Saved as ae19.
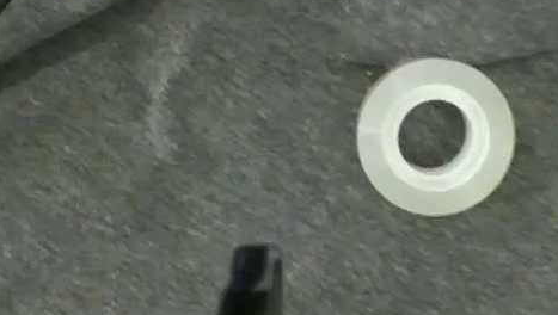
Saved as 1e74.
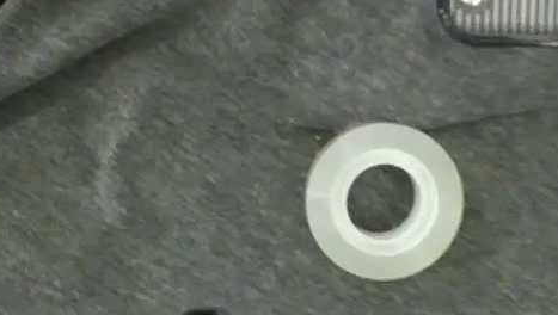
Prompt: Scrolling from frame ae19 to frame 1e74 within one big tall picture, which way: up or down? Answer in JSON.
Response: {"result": "up"}

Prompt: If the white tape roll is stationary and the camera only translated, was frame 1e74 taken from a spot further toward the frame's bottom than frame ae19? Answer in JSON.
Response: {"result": "no"}

